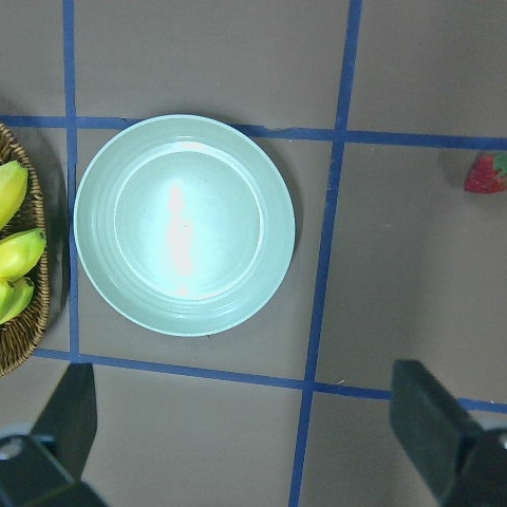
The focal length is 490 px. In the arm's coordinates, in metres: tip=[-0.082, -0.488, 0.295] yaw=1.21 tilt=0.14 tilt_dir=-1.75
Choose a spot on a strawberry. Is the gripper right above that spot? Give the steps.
Strawberry: at (492, 173)
Spot straight below the gripper: (270, 222)
Offset right in the picture ~ 0.168 m
Offset up in the picture ~ 0.042 m
Picture right, in the arm's axes = (cos(yaw), sin(yaw)) = (cos(1.21), sin(1.21)) = (0.353, 0.936)
Picture up, in the arm's axes = (-sin(yaw), cos(yaw)) = (-0.936, 0.353)
Move = offset right * picture right + offset up * picture up = 0.168 * (0.353, 0.936) + 0.042 * (-0.936, 0.353) = (0.020, 0.172) m
Target = tip + move = (-0.082, -0.488) + (0.020, 0.172) = (-0.062, -0.316) m
Distance to move = sqrt(0.020**2 + 0.172**2) = 0.173 m
Lined up (within 0.02 m)? 0.173 >= 0.02, so no
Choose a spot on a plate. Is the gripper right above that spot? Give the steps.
Plate: at (185, 219)
Spot straight below the gripper: (270, 222)
Offset right in the picture ~ -0.077 m
Offset up in the picture ~ 0.002 m
Picture right, in the arm's axes = (cos(yaw), sin(yaw)) = (cos(1.21), sin(1.21)) = (0.353, 0.936)
Picture up, in the arm's axes = (-sin(yaw), cos(yaw)) = (-0.936, 0.353)
Move = offset right * picture right + offset up * picture up = -0.077 * (0.353, 0.936) + 0.002 * (-0.936, 0.353) = (-0.029, -0.071) m
Target = tip + move = (-0.082, -0.488) + (-0.029, -0.071) = (-0.111, -0.559) m
Distance to move = sqrt((-0.029)**2 + (-0.071)**2) = 0.077 m
Lined up (within 0.02 m)? 0.077 >= 0.02, so no
